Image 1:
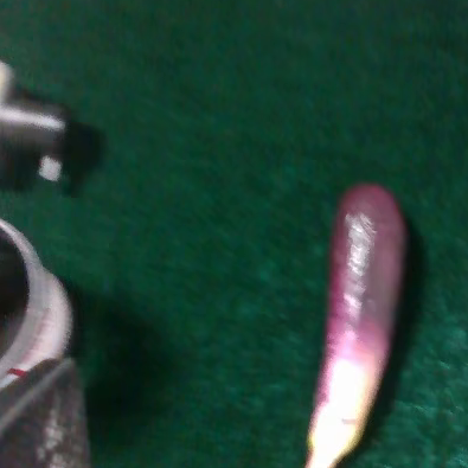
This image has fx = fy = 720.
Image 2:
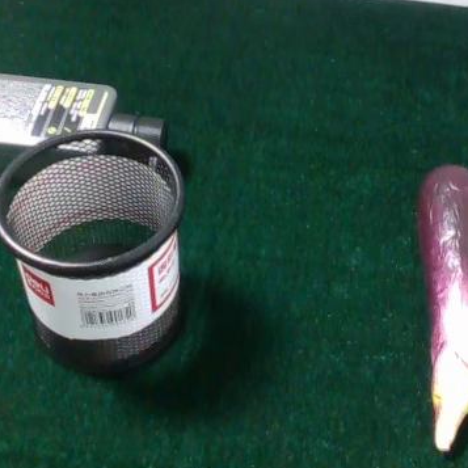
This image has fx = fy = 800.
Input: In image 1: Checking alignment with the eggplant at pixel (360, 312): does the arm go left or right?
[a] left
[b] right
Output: [b] right
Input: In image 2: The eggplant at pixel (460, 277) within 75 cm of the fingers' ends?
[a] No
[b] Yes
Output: [b] Yes
